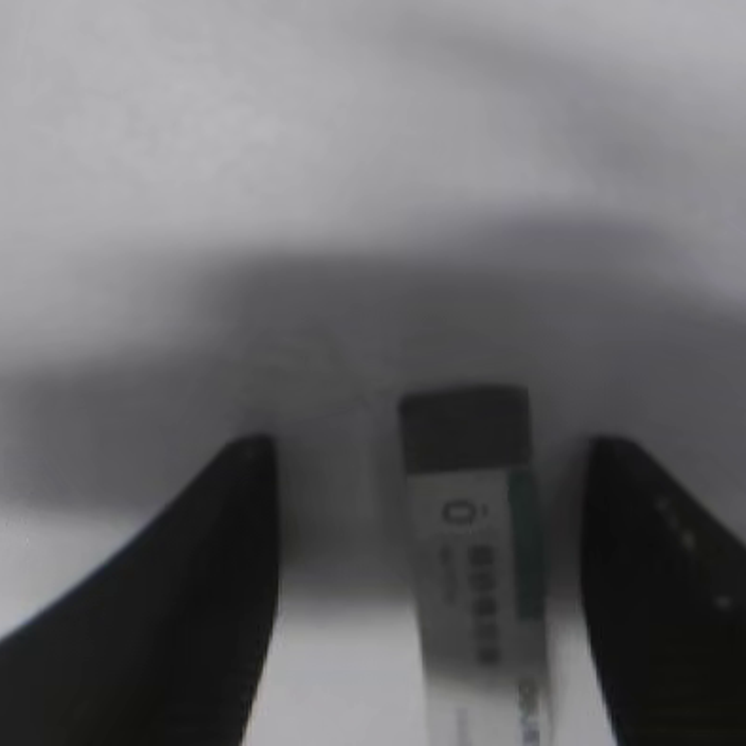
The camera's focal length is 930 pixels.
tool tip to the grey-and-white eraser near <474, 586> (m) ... 0.012
